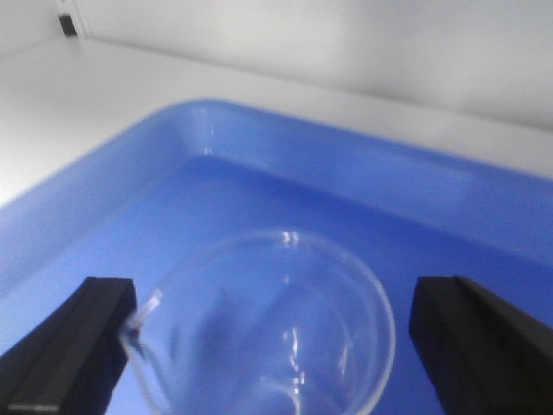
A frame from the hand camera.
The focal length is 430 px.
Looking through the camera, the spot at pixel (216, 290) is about 8 inches away.
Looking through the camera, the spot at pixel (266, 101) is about 14 inches away.
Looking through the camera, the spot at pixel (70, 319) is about 3 inches away.
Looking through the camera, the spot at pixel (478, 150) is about 11 inches away.
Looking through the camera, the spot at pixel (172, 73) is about 16 inches away.
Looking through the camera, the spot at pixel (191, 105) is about 11 inches away.
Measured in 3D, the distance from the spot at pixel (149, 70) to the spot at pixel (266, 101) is 6 inches.
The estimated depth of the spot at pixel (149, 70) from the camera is 17 inches.
